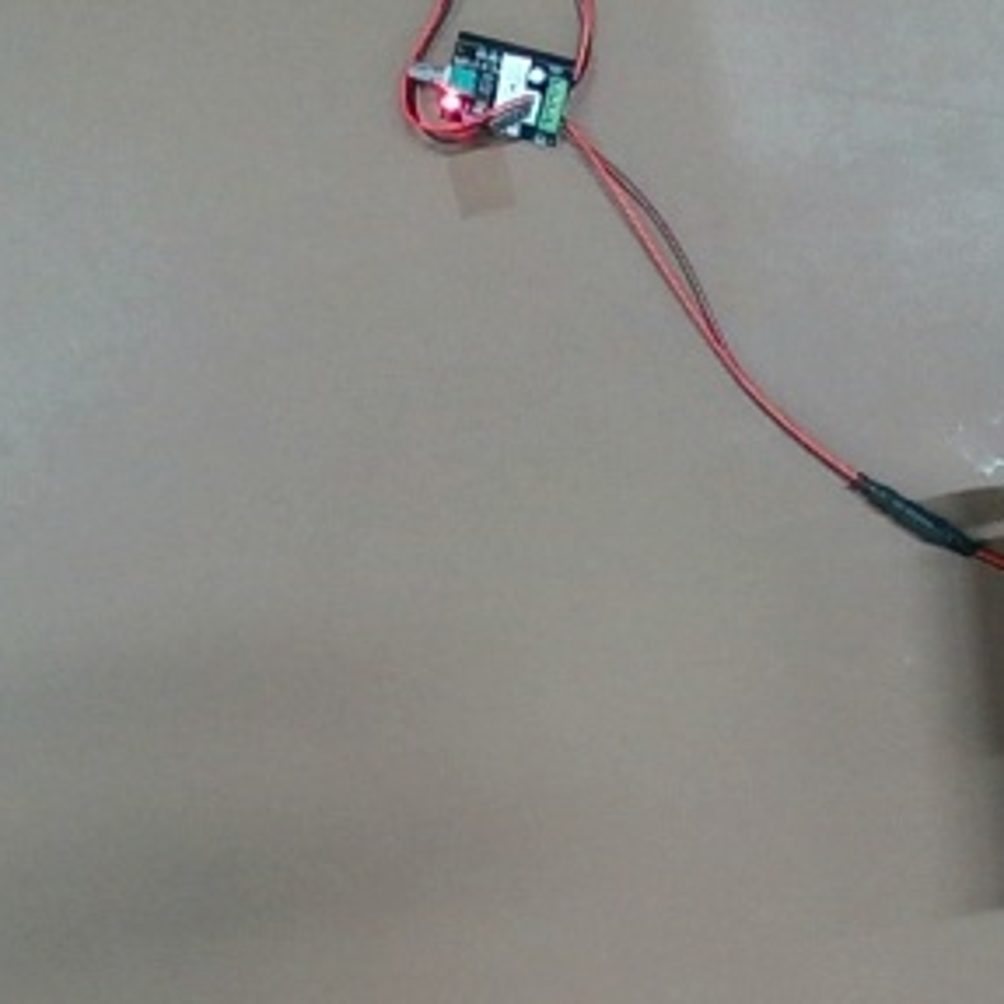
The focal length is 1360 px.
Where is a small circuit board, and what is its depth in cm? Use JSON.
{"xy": [491, 75], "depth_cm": 54.2}
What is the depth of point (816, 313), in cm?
56.7
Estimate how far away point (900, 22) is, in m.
0.55
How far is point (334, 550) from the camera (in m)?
0.59
